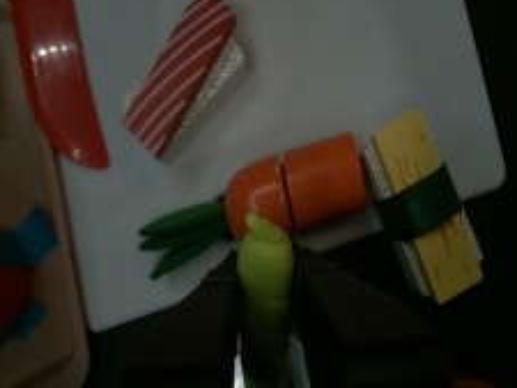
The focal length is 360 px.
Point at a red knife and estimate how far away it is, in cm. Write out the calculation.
Pixel: (44, 12)
Endpoints: (18, 49), (79, 36)
Apparent size = √((79 - 18)² + (49 - 36)²) = 62 px
Physical size ≈ 4.2 cm
Distance from the camera = focal length · physical size / apparent size = 360 · 4.2 / 62 = 24.4 cm
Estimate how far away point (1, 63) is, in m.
0.253
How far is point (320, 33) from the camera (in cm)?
23.4
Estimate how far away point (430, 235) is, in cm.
19.3
